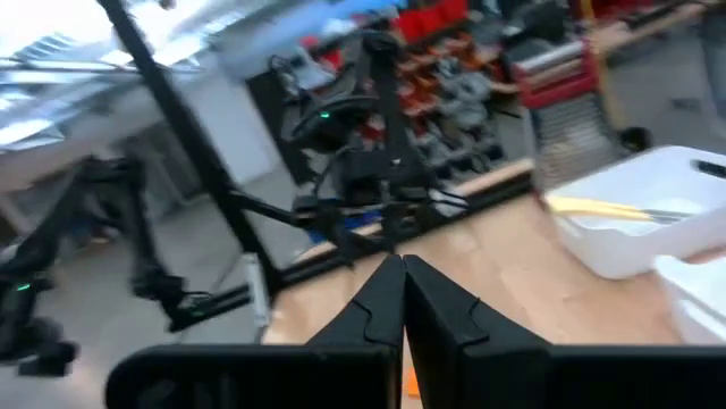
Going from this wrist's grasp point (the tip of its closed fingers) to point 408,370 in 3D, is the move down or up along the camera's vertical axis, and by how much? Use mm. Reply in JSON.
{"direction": "down", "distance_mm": 186}

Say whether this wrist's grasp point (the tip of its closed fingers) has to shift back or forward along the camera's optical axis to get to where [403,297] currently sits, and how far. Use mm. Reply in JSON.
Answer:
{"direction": "back", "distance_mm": 33}

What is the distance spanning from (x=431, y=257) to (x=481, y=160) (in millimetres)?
1752

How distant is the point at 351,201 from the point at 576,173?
394mm

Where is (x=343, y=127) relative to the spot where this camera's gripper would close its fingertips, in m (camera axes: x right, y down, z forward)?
(-0.039, -0.125, 0.388)

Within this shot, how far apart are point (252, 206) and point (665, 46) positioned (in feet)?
16.456

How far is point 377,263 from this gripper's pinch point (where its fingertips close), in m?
0.630

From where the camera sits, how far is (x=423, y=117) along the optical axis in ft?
7.127

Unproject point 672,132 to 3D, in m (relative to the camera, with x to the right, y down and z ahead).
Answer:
(1.970, -0.475, 2.320)

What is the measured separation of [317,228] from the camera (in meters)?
0.492

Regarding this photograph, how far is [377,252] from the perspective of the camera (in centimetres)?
76.5

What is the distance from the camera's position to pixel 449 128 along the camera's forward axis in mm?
2229

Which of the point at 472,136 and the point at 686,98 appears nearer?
the point at 472,136

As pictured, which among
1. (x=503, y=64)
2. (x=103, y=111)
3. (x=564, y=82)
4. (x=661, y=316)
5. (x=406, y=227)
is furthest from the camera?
(x=103, y=111)

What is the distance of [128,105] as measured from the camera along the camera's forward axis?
431.1 cm

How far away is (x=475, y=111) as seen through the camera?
2.141 m

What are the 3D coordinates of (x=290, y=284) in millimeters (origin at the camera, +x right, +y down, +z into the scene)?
(-158, 168, 792)

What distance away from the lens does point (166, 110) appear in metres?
0.669

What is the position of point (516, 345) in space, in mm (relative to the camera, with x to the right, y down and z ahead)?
(24, 22, 57)

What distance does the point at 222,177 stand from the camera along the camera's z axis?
28.11 inches

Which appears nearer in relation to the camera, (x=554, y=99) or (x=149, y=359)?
(x=149, y=359)

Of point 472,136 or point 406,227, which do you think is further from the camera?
point 472,136

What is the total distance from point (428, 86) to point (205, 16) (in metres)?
3.161

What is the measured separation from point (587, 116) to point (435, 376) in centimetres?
62.6

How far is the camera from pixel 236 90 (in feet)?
14.523

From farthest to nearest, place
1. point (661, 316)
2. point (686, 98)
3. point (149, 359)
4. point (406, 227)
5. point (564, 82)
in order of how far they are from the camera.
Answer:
1. point (686, 98)
2. point (406, 227)
3. point (564, 82)
4. point (661, 316)
5. point (149, 359)

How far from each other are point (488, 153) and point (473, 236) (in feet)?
5.684
